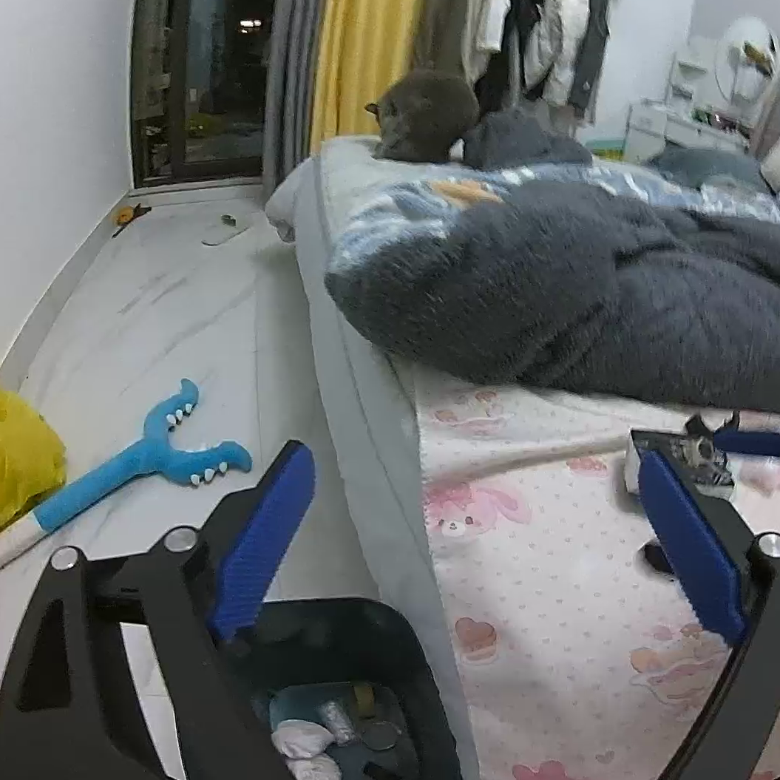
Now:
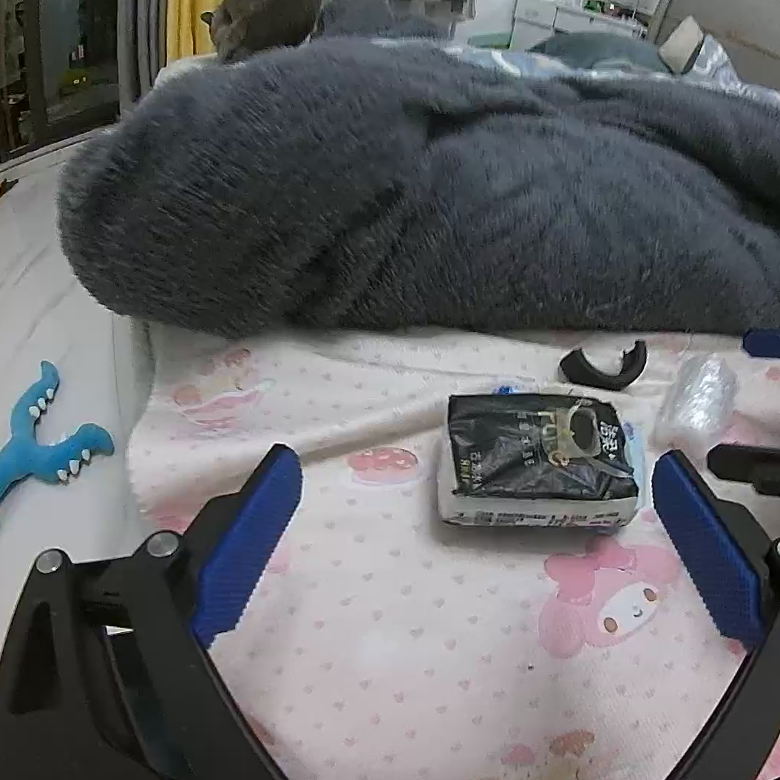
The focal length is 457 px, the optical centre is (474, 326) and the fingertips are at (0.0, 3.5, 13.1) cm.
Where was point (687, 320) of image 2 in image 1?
[767, 403]
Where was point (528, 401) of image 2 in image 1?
[675, 436]
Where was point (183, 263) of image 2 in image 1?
[476, 329]
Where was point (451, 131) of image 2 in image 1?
[626, 264]
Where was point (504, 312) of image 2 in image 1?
[653, 387]
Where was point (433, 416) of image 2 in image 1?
[617, 443]
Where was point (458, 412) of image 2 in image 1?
[637, 437]
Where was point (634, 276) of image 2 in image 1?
[735, 370]
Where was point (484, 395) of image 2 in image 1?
[650, 431]
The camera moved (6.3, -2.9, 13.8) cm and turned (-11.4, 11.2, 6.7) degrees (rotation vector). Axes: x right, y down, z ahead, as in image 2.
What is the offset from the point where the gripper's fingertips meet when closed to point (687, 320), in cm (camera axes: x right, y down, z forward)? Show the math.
Same point in image 1: (767, 403)
Lens distortion: too large to triangulate
Estimated depth ≈ 28.8 cm
Right of the camera ≈ 14.5 cm
Down from the camera ≈ -0.4 cm
Offset = (right, down, depth) - fingertips = (14.5, -0.4, 28.8) - (0.0, 3.5, 13.1) = (14.5, -3.9, 15.7) cm
Between the fingers? no
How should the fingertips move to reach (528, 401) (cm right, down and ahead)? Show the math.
Same point in image 1: (675, 436)
Lens distortion: too large to triangulate
Estimated depth ≈ 18.6 cm
Right of the camera = (x - centre x) · depth / focal length = (528 - 474) · 18.6 / 457 = 2.2 cm
Down from the camera = (y - centre y) · depth / focal length = (401 - 326) · 18.6 / 457 = 3.1 cm
Offset = (right, down, depth) - fingertips = (2.2, 3.1, 18.6) - (0.0, 3.5, 13.1) = (2.2, -0.4, 5.5) cm
Between the fingers? no
